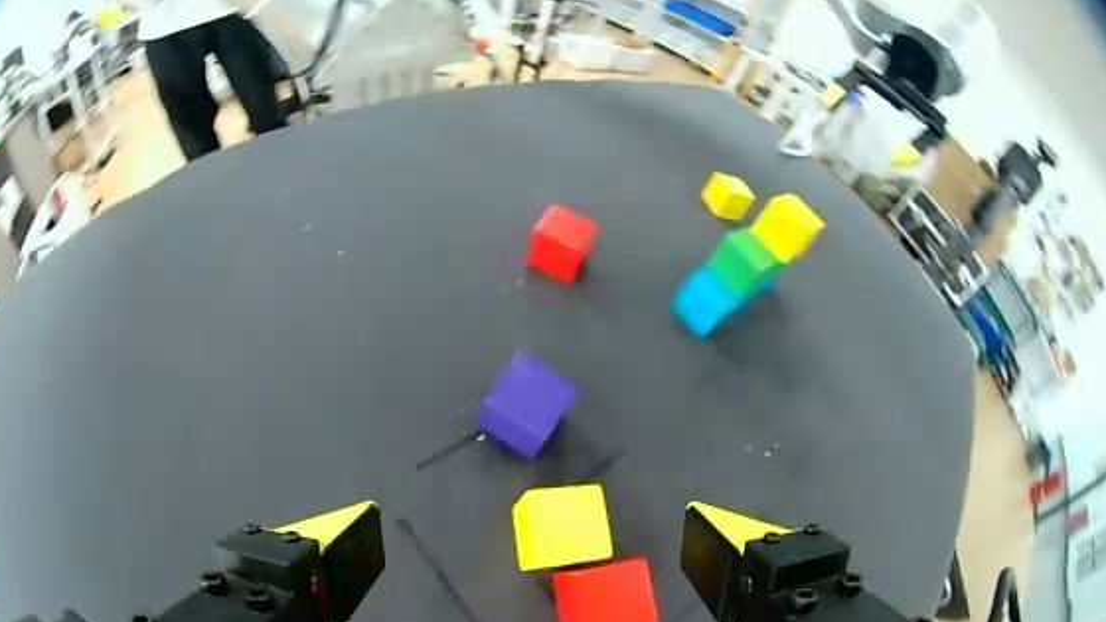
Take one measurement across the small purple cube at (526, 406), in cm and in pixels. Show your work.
True size ≈ 3.1 cm
Edges: (494, 384), (556, 427)
Apparent size = sqrt((556 - 494)^2 + (427 - 384)^2) = 75 px
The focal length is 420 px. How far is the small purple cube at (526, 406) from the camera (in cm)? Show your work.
Depth = focal length * true size / apparent size = 420 * 3.1 / 75 = 17.4 cm
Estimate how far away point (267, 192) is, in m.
0.237
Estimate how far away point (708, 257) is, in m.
0.298
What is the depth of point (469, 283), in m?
0.232
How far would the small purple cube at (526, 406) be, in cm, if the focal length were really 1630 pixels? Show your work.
Depth = focal length * true size / apparent size = 1630 * 3.1 / 75 = 67.4 cm
